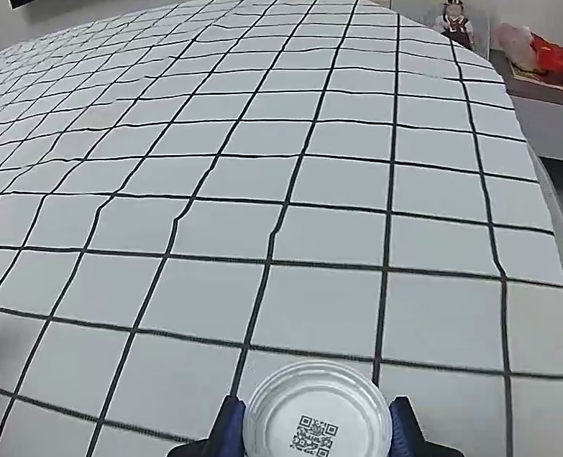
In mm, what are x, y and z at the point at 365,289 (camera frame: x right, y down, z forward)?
(32, 23, 164)

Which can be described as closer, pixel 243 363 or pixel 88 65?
pixel 243 363

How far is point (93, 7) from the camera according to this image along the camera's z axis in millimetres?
1291

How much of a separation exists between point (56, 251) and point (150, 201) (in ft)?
0.180

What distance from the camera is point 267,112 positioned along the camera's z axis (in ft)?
0.884

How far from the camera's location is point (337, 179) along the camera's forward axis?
0.698 ft

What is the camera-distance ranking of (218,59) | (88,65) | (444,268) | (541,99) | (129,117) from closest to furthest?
(444,268) < (129,117) < (218,59) < (88,65) < (541,99)

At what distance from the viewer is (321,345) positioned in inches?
5.85

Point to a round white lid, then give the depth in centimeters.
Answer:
(315, 437), 11.2 centimeters

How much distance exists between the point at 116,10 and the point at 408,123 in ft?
4.608

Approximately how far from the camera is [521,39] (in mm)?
1036

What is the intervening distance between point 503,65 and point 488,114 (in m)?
1.064

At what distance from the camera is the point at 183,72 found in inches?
13.38

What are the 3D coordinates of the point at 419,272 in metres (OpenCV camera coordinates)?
(0.054, 0.016, 0.167)

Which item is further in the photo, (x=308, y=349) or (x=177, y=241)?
(x=177, y=241)

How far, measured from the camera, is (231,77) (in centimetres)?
31.8

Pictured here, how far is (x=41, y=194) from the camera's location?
0.792 ft

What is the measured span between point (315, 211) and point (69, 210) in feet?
0.442
